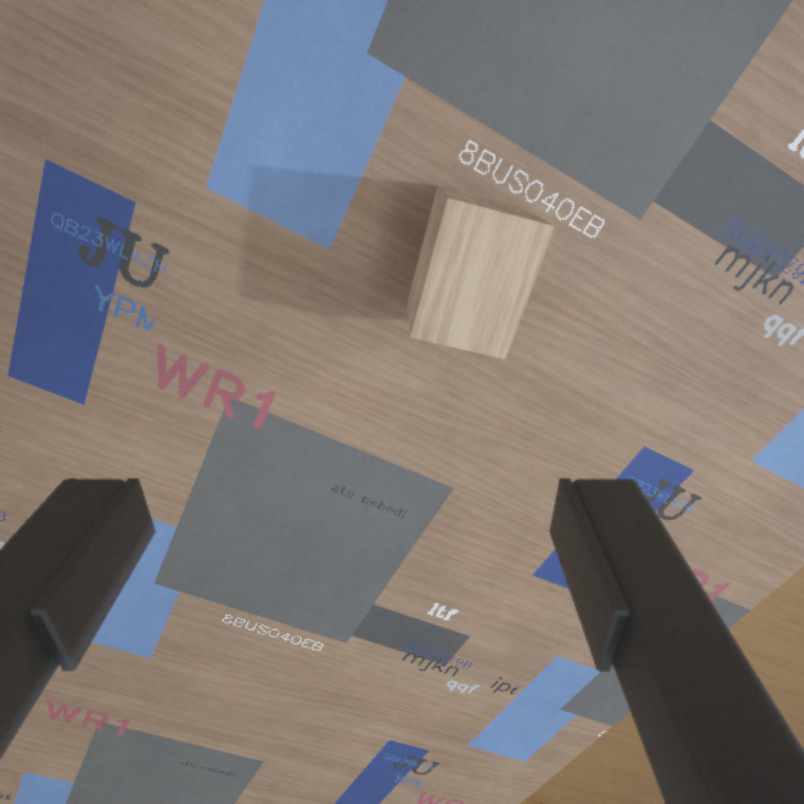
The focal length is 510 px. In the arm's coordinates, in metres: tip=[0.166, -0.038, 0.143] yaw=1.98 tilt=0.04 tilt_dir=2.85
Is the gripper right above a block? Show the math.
Block: at (475, 272)
Where the gripper would land: (369, 320)
Offset right in the image ≈ 0.033 m
Offset up in the image ≈ 0.026 m
Image right, in the arm's axes = (cos(yaw), sin(yaw)) = (cos(1.98), sin(1.98)) = (-0.398, 0.917)
Image up, in the arm's axes = (-sin(yaw), cos(yaw)) = (-0.917, -0.398)
Move = offset right × image right + offset up × image up = 0.033 × (-0.398, 0.917) + 0.026 × (-0.917, -0.398) = (-0.037, 0.020) m
Goal = tip + move = (0.166, -0.038) + (-0.037, 0.020) = (0.129, -0.018) m
Length of the move = √((-0.037)² + 0.020²) = 0.042 m
Lined up (within 0.02 m)? 0.042 ≥ 0.02, so no
